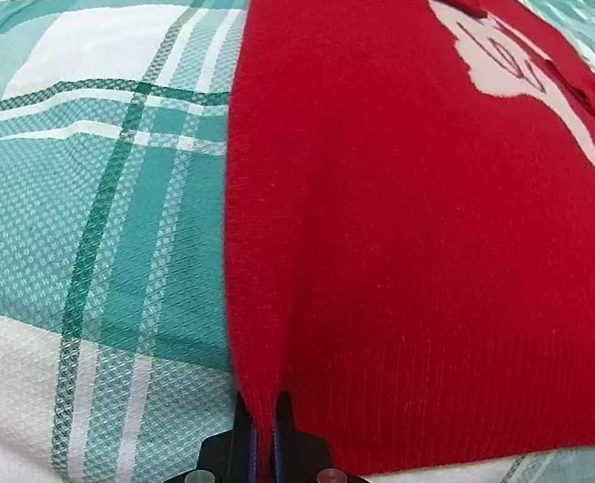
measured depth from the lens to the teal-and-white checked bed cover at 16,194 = 9.9 cm.
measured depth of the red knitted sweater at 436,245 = 12.1 cm.
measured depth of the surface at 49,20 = 15.6 cm.
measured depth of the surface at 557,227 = 14.0 cm.
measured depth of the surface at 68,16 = 15.8 cm.
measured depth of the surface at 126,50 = 14.2 cm.
